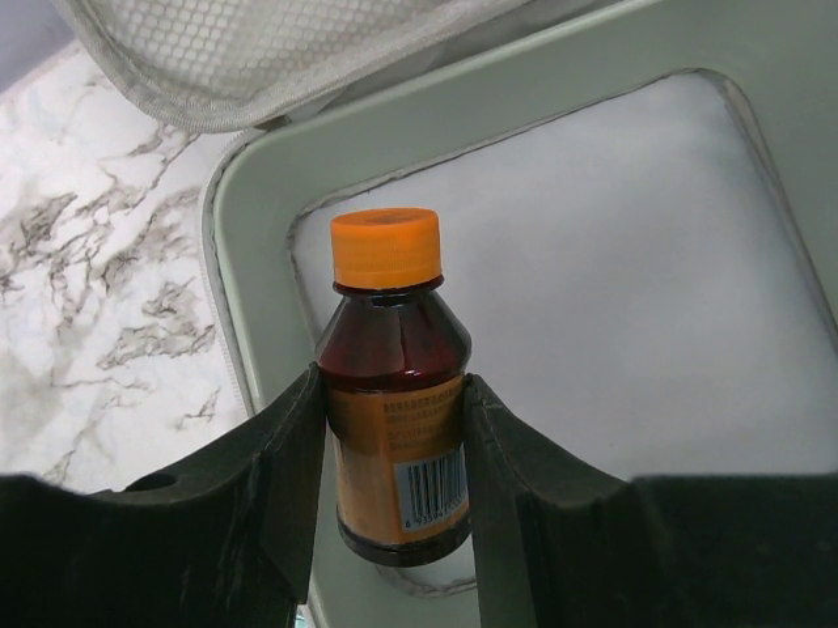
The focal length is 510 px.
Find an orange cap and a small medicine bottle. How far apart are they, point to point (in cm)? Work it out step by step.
Orange cap: pixel (385, 249), depth: about 12.3 cm
Small medicine bottle: pixel (394, 349), depth: about 12.6 cm
Offset across the image: about 2.4 cm
Depth offset = 12.6 - 12.3 = 0.3 cm
Distance = sqrt(offset across the image^2 + depth offset^2) = sqrt(2.4^2 + 0.3^2) = 2.4 cm
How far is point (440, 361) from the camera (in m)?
0.13
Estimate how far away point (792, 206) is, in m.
0.24
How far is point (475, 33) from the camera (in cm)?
17.8
